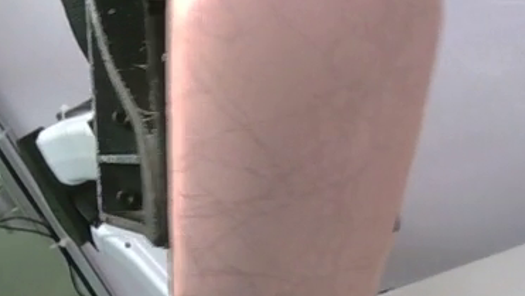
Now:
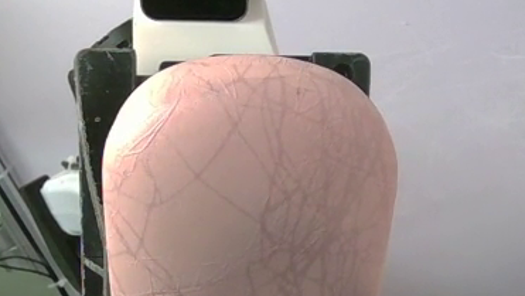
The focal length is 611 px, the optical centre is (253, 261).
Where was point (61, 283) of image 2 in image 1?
[62, 243]
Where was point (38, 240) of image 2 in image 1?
[38, 197]
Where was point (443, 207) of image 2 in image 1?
[440, 157]
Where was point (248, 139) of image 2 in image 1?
moved
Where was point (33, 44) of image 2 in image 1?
[26, 2]
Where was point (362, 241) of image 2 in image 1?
moved
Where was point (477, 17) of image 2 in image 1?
out of view
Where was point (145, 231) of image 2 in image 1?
moved
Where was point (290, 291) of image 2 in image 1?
moved
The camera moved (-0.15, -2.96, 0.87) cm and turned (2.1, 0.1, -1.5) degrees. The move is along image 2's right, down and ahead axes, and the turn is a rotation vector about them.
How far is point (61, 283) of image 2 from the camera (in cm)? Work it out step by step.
Match in image 1: (62, 243)
Lens distortion: small
With the camera's turn undone = (62, 243) rotated by (-2.1, -0.1, 1.5) degrees = (61, 260)
Disparity in y = 260 − 283 = -23 px
Pixels from centre = 260 − 261 = -1 px
Depth = (focal length × move down − pixels from centre × move ahead) / disparity = (611 × (-2.96) − (-1) × 0.87) / (-23) = (-1808.56 − (-0.87)) / (-23) = -1807.69 / (-23) = 78.6 cm
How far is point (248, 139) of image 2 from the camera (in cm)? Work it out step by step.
Match in image 1: it moved, so can't triangulate
Depth ≈ 11.0 cm
